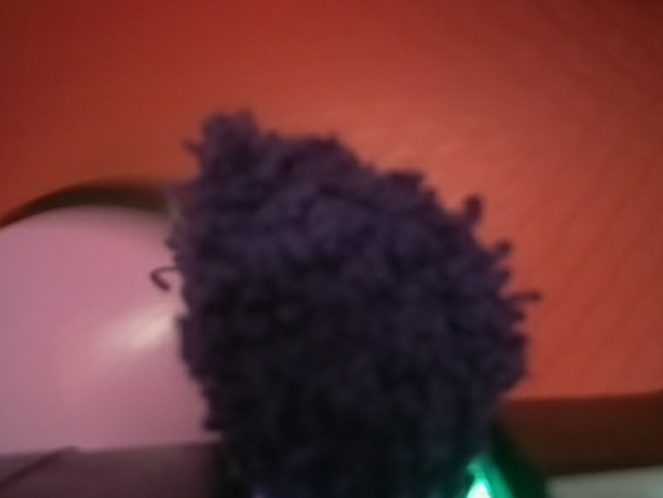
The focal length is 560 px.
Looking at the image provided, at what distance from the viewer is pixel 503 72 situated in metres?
0.130

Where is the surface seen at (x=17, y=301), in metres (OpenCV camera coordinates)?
(-0.059, 0.010, 0.106)

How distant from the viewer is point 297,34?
0.130 metres

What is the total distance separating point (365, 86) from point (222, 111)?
1.30 inches

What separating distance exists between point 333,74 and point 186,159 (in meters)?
0.038

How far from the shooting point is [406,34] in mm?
130

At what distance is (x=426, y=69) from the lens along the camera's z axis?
130mm

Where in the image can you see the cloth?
[346,359]

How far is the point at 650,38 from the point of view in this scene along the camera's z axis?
5.14 inches

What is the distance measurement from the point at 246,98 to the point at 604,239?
90 millimetres

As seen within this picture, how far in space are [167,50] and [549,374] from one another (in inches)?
4.57

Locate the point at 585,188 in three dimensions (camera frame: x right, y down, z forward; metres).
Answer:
(0.060, -0.015, 0.130)

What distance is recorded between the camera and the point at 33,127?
0.130m

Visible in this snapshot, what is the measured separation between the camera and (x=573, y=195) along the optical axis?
130 mm

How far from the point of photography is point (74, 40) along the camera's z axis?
0.426 feet
